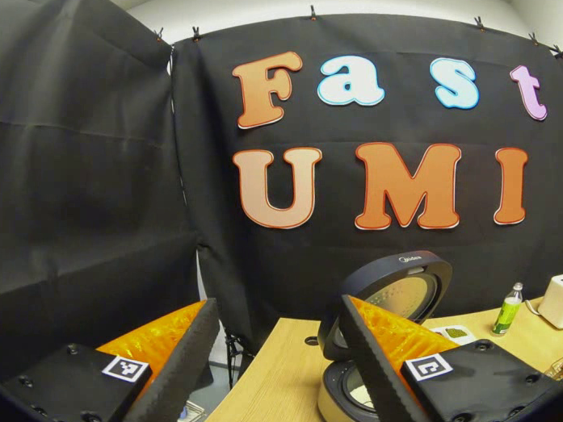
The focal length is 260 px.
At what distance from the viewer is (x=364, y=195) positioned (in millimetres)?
842

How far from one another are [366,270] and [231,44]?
1.134m

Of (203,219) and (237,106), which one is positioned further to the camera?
(203,219)

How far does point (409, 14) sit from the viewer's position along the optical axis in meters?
0.694

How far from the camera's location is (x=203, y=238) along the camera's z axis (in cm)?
106.0

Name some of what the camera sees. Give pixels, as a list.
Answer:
- wood-grain table (274,399)
- rice cooker (355,403)

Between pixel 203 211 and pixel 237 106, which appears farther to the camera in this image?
pixel 203 211

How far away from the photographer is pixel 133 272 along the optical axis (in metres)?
0.681

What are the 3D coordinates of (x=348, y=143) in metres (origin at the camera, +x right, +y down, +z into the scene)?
(0.232, -0.261, 0.836)

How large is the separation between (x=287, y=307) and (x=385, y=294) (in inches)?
29.01

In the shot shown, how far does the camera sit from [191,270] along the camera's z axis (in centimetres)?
100.8

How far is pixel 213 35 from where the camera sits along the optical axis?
917 millimetres

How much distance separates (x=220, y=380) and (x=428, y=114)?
70.91 inches

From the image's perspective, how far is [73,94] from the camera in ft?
1.526

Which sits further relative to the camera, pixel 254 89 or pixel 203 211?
pixel 203 211

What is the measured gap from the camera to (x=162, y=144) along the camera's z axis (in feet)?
2.972

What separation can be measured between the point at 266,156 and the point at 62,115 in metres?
0.708

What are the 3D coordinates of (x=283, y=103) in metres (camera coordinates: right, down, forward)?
(0.008, -0.451, 0.884)
